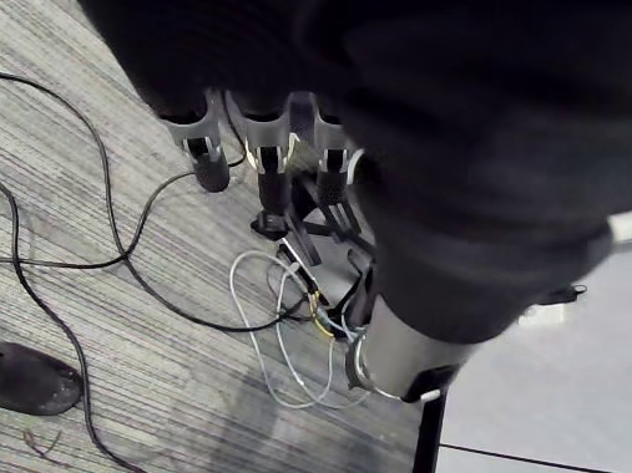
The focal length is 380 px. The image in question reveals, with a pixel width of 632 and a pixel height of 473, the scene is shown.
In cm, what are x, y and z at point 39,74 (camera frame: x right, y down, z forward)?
(-39.4, -23.1, 54.4)

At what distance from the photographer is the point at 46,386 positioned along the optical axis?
426mm

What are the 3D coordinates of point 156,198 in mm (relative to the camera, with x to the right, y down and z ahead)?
(-251, -59, 591)

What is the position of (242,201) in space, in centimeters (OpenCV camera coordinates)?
(-13.5, -6.4, 68.7)

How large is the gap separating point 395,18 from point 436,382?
0.081m

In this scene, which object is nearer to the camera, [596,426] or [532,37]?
[532,37]

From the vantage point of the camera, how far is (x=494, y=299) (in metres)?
0.060

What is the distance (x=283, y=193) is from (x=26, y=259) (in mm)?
456

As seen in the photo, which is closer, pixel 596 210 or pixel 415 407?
pixel 596 210

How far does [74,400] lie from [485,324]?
529 millimetres

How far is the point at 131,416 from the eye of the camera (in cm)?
47.9

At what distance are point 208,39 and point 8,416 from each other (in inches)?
21.00

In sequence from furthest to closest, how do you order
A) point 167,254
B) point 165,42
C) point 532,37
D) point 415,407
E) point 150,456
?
point 415,407
point 167,254
point 150,456
point 165,42
point 532,37

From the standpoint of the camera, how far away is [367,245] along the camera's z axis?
0.789 metres

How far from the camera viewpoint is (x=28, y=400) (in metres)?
0.411

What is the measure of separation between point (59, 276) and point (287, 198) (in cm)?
44.3

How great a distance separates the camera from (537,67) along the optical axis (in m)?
0.041

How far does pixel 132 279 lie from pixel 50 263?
10.0 cm

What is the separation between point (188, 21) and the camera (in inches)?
2.43

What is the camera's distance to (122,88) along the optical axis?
61.3 centimetres

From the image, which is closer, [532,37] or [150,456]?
[532,37]

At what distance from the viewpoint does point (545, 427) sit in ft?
2.045

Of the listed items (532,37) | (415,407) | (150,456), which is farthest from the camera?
(415,407)
